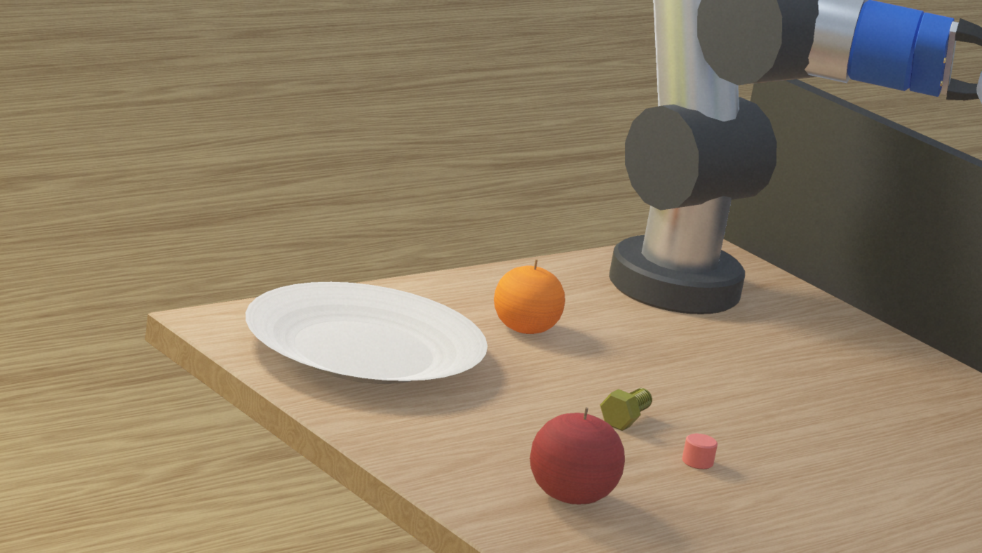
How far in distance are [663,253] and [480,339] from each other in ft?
0.980

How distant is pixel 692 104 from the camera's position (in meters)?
2.442

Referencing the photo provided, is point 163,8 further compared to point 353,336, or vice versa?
point 163,8

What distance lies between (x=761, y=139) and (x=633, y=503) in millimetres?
556

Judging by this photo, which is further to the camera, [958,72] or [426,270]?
[958,72]

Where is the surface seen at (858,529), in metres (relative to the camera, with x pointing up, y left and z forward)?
(-0.214, -0.311, 2.070)

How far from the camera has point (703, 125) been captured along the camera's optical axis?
95.54 inches

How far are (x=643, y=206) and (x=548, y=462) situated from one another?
9.115ft

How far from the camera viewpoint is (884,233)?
2.581 meters

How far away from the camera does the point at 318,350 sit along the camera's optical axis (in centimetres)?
223.5

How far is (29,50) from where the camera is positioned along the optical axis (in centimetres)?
506.9

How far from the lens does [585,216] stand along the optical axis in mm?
4641

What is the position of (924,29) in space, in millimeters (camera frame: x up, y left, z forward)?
(218, -383, 2164)

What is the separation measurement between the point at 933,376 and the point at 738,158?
29.0cm

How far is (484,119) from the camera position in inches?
201.35

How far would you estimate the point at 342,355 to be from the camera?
223.3cm

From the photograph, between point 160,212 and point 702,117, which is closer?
point 702,117
